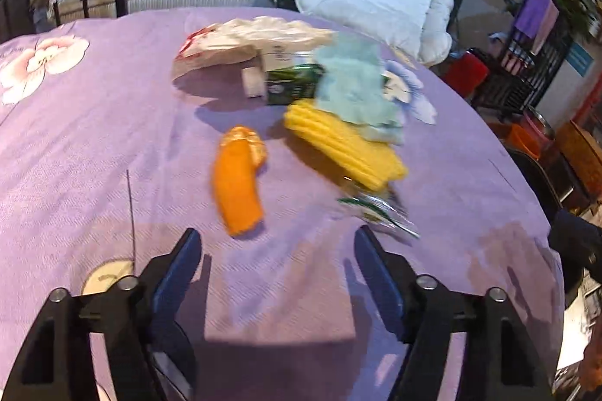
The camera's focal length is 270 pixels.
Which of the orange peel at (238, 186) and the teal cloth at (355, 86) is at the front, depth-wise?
The orange peel is nearer.

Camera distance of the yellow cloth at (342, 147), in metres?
The camera is 0.174 metres from the yellow cloth at (342, 147).

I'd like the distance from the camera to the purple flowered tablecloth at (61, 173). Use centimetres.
14.4 centimetres from the camera.

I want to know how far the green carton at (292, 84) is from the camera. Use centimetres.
The green carton at (292, 84) sits about 20.6 centimetres away.

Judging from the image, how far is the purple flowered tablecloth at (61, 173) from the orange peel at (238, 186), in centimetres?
roughly 13.4 centimetres

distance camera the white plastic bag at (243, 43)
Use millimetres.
Maybe 150 millimetres.

